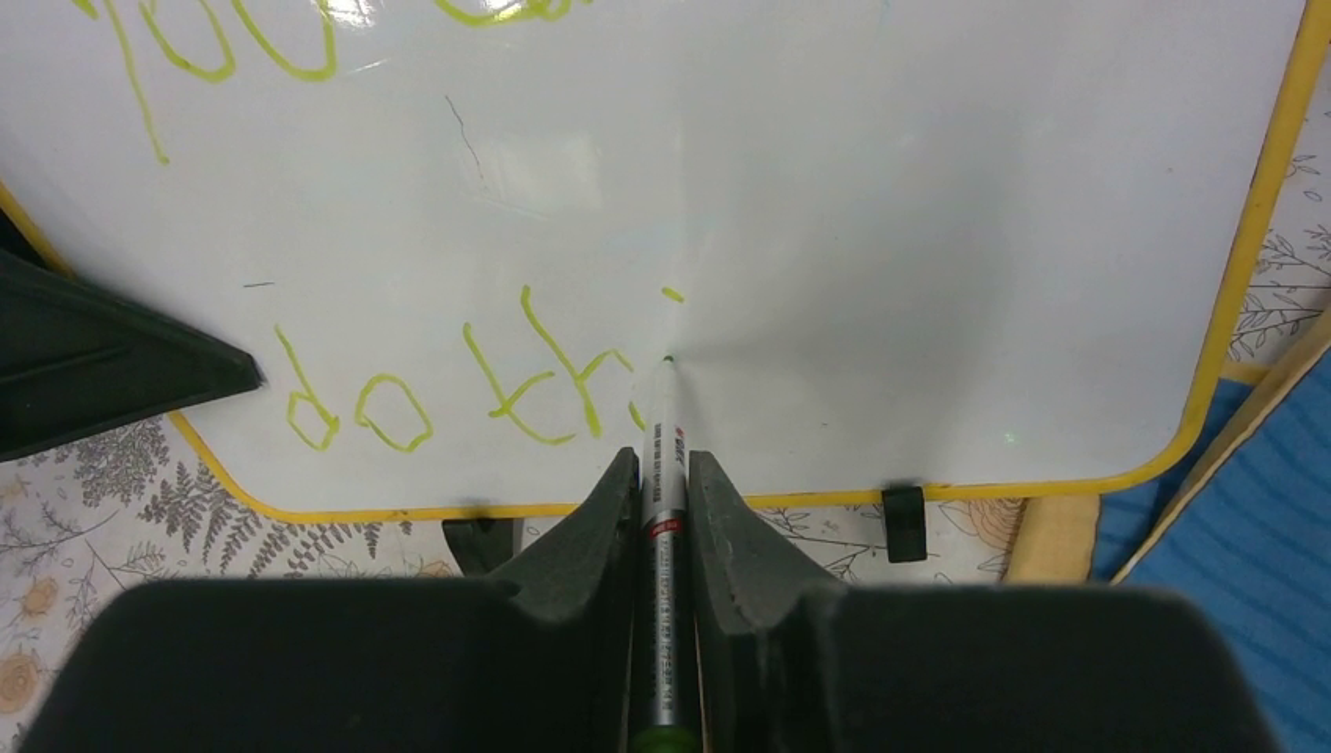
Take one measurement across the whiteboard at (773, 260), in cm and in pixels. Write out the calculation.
Physical span ≈ 33.9 cm
Opposite edges: (65, 260), (1228, 260)
Span in pixels = 1228 - 65 = 1163 px
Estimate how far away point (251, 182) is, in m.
0.189
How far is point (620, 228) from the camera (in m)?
0.183
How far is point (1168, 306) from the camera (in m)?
0.177
